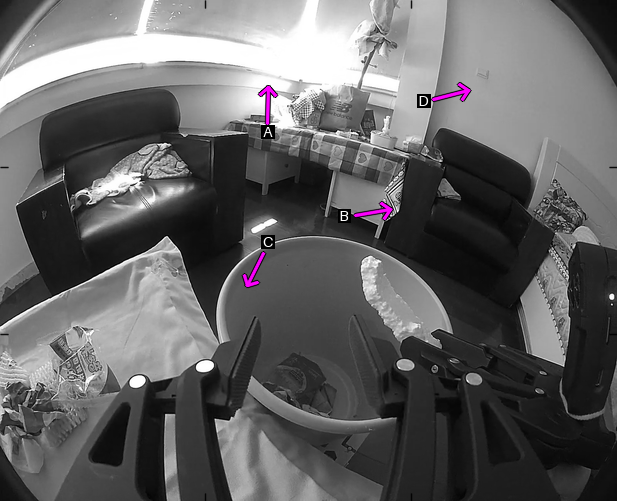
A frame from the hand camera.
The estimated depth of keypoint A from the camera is 159 cm.
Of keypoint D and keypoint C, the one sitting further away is keypoint D.
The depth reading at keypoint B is 119 cm.
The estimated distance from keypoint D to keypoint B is 126 cm.
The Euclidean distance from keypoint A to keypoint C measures 203 cm.
